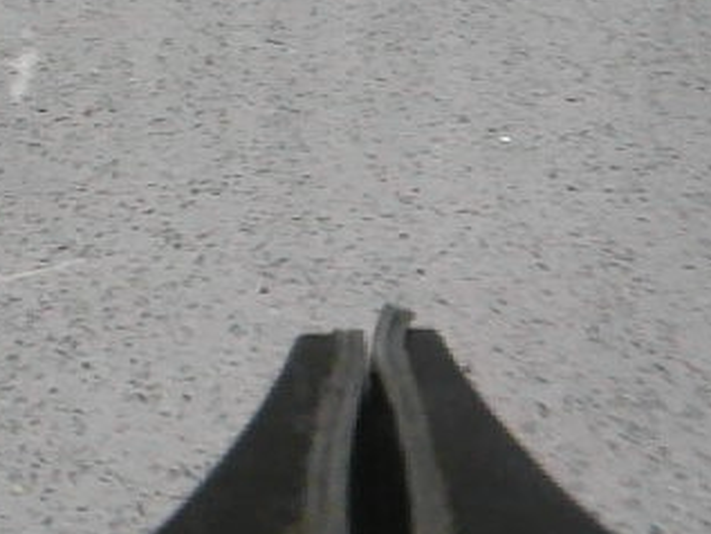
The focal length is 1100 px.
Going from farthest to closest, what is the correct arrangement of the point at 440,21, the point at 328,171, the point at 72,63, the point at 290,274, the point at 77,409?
the point at 440,21, the point at 72,63, the point at 328,171, the point at 290,274, the point at 77,409

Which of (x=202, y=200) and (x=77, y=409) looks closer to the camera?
(x=77, y=409)

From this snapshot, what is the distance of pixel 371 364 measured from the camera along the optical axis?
0.116 m

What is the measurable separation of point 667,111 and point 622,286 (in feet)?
0.268

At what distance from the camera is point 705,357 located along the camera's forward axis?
10.65 inches

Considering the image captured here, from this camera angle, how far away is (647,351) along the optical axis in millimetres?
272

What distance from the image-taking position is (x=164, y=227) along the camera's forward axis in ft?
0.966

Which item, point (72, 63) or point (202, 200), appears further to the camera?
point (72, 63)

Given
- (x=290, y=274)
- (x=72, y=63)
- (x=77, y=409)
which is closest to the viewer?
(x=77, y=409)

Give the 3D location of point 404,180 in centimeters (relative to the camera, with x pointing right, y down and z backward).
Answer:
(1.4, -2.5, -31.2)

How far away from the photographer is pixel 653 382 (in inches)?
10.42

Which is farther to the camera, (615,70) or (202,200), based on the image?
(615,70)

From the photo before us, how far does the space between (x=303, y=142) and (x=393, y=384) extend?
0.223 meters

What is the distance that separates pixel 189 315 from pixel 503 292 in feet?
0.261

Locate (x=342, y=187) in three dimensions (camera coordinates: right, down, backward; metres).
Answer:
(-0.004, -0.022, -0.310)

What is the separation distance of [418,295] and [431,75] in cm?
9.8

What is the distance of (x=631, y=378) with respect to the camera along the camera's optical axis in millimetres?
265

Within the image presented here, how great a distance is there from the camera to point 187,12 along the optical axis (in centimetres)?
37.2

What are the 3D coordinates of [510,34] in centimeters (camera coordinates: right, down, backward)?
(5.3, -7.9, -36.9)

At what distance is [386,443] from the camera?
102 mm

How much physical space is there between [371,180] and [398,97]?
42mm

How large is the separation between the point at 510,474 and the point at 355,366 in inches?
1.10

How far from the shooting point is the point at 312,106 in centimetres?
33.6
